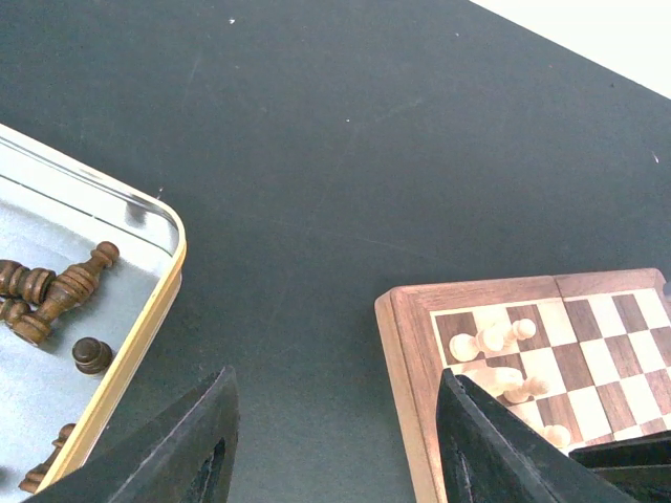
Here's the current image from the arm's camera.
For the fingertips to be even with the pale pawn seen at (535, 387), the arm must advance 10.8 centimetres.
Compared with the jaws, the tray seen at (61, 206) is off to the left.
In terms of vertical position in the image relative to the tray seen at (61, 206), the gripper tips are further down.
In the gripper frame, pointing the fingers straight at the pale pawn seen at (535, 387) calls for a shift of 11.2 centimetres to the right and 9.9 centimetres down.
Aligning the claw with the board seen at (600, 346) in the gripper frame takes 19.1 centimetres to the right and 12.0 centimetres down.
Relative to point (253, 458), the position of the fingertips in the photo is higher.
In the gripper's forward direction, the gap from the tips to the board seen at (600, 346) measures 17.3 centimetres.
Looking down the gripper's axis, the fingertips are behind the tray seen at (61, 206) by 13.3 centimetres.
